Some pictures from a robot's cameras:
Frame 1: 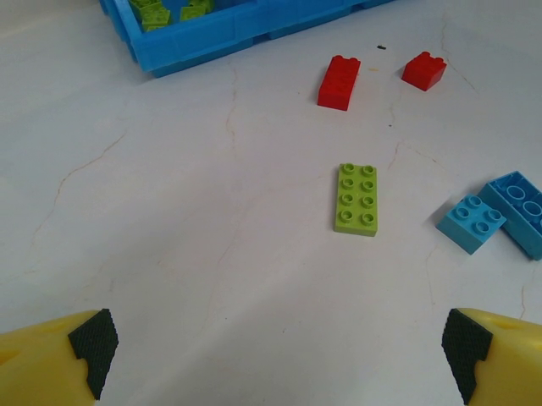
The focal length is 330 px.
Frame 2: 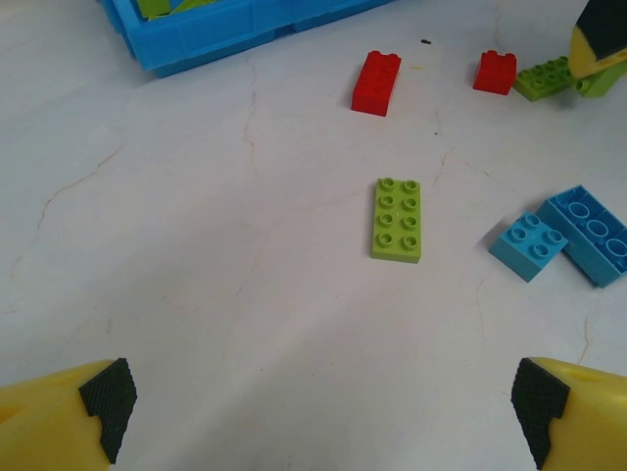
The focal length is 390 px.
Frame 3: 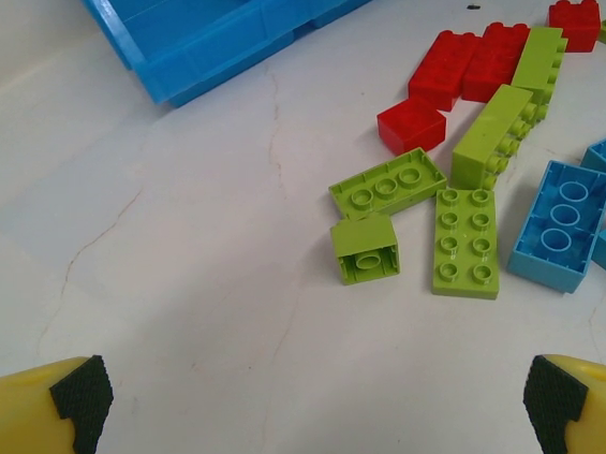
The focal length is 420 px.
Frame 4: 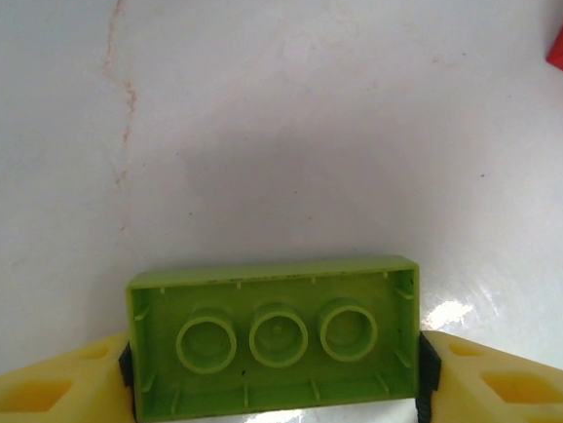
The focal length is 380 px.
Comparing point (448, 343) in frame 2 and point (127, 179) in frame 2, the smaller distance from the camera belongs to point (448, 343) in frame 2.
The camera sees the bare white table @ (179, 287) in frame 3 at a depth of 0.259m.
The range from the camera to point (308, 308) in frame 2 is 0.237m.
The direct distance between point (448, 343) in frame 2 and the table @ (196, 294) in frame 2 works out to 0.156m.
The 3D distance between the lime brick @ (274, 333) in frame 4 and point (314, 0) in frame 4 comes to 0.078m.
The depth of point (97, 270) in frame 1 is 0.243m.
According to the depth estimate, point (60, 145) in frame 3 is 0.375m from the camera.
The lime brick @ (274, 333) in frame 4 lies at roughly 0.087m from the camera.
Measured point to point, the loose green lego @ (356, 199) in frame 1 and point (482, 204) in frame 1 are 0.093m apart.
